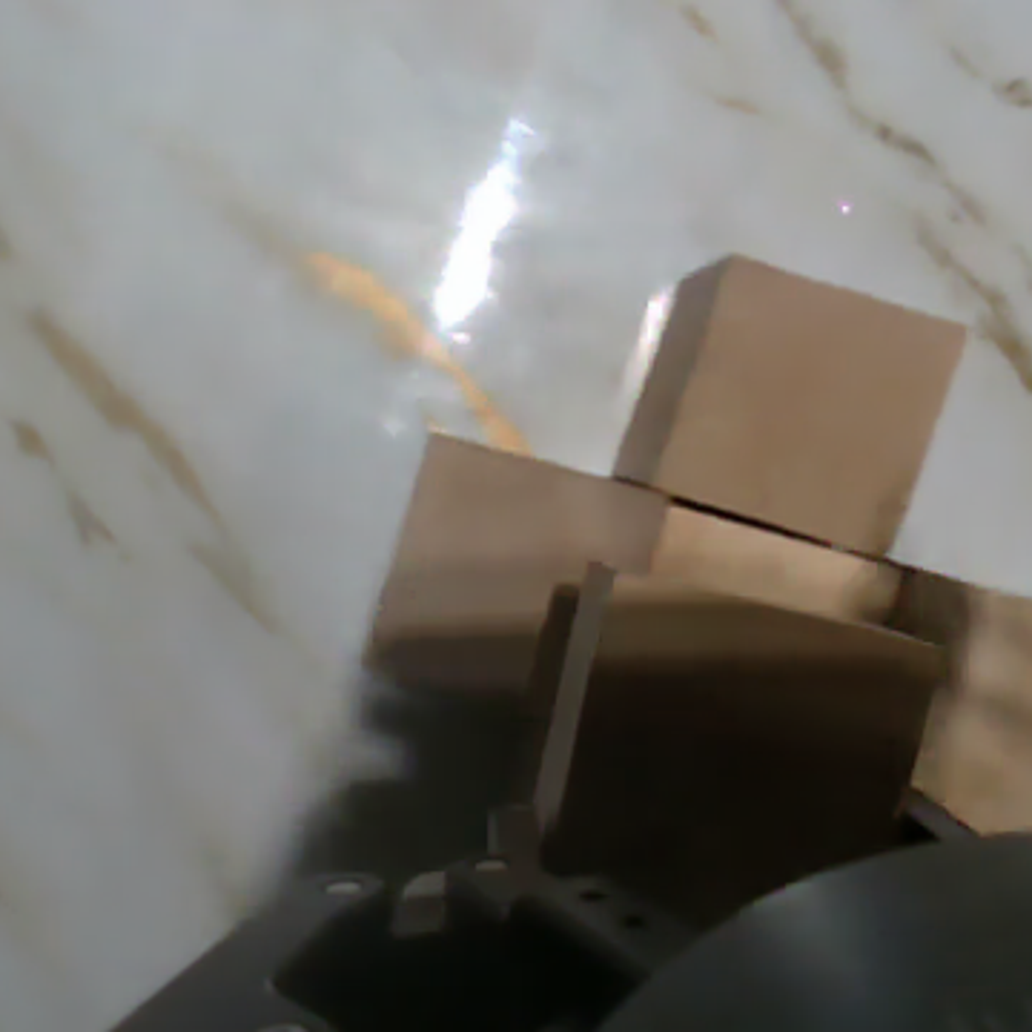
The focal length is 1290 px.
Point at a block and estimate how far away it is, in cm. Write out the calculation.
Location: (781, 431)
Edge pixels: (753, 519), (827, 283)
Apparent span = sqrt((827 - 753)^2 + (519 - 283)^2) = 247 px
True span: about 5.6 cm
Distance from the camera = focal length * true span / apparent span = 1290 * 5.6 / 247 = 29.2 cm
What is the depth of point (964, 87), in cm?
35.5
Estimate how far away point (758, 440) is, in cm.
29.7
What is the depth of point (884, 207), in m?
0.356
